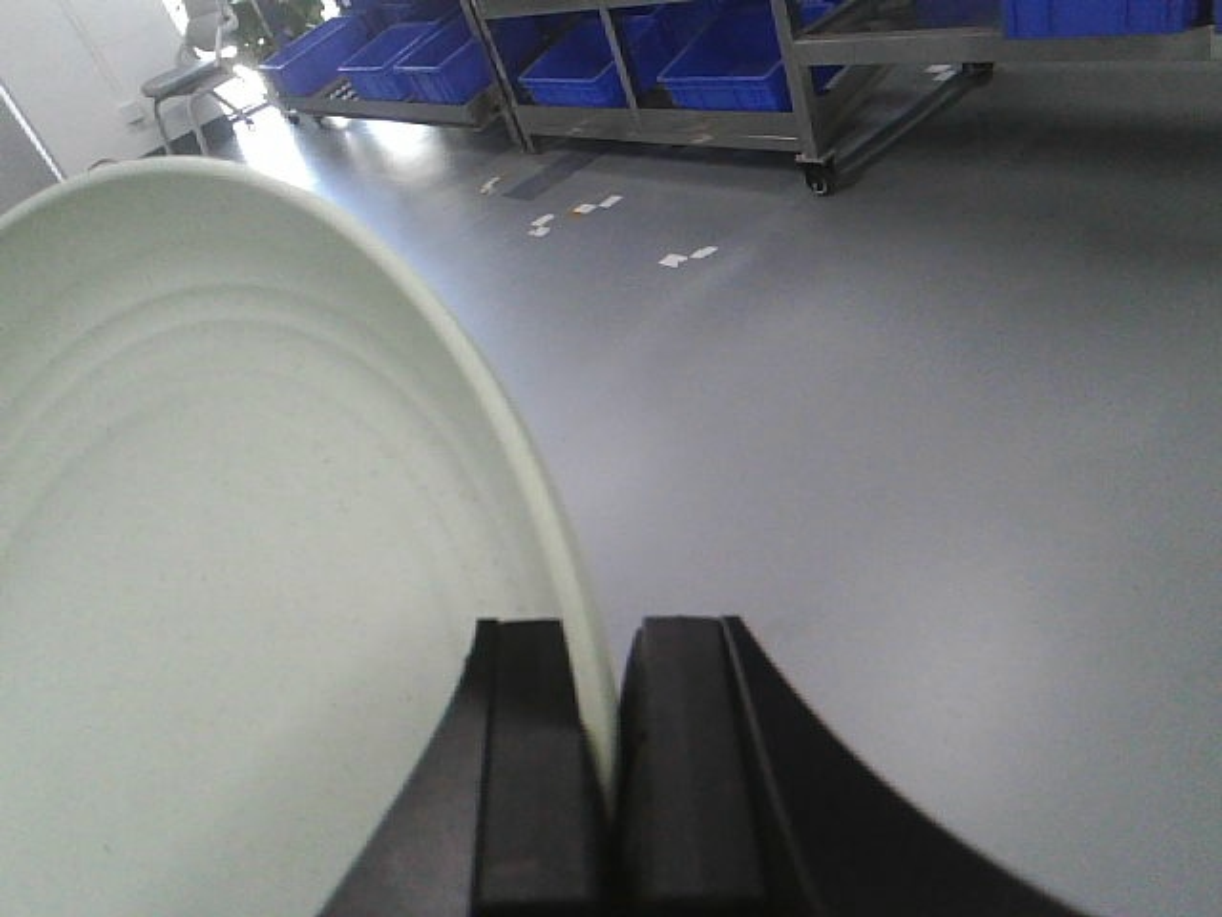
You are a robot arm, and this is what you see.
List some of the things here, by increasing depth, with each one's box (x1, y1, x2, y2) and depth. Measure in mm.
- blue plastic bin: [661, 10, 840, 111], 2822 mm
- blue plastic bin: [519, 15, 668, 107], 3310 mm
- blue plastic bin: [395, 19, 491, 105], 3369 mm

